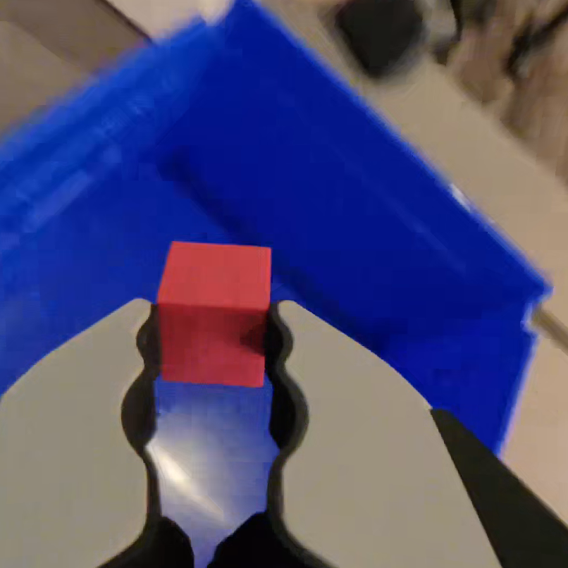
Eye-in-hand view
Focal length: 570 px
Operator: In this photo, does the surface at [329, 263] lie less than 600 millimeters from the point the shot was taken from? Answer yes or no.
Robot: yes
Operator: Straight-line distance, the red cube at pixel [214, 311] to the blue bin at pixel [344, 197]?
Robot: Best guess: 200 millimeters.
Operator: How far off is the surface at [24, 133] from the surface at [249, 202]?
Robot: I'd say 170 millimeters.
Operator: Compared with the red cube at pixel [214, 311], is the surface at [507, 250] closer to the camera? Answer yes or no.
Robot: no
